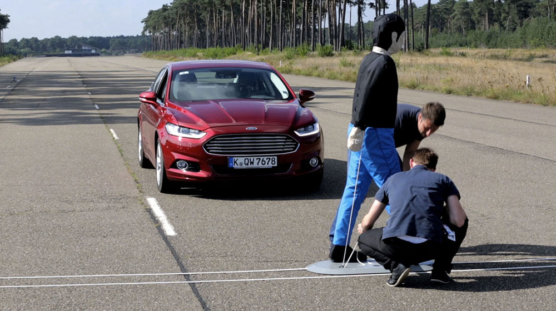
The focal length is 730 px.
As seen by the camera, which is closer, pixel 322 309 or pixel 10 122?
pixel 322 309

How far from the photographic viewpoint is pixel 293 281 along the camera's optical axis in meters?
5.26

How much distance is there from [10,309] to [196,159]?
12.2ft

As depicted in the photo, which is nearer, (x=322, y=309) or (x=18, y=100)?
(x=322, y=309)

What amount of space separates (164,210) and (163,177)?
860mm

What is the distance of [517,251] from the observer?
6.05 m

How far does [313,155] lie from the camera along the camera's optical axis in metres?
8.52

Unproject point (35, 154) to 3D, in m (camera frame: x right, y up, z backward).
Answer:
(-4.05, 0.01, -12.20)

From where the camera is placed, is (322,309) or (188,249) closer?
(322,309)

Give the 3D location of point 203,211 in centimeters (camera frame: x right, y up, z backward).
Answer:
(-78, -59, -770)

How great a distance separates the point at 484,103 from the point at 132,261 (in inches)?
783

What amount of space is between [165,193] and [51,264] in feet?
9.94

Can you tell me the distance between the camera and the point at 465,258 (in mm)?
5852

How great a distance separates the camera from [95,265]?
5.72 meters

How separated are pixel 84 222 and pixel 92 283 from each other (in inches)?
82.3

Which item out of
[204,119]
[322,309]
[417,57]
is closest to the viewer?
[322,309]

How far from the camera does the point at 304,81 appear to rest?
124 feet

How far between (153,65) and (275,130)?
234ft

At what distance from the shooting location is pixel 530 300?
15.7 feet

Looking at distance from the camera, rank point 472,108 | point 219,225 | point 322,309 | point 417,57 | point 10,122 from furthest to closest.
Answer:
1. point 417,57
2. point 472,108
3. point 10,122
4. point 219,225
5. point 322,309

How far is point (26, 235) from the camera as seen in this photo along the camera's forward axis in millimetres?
6730

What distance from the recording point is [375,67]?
512cm

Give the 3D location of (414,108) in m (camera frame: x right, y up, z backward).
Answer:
(1.10, 0.38, -5.91)
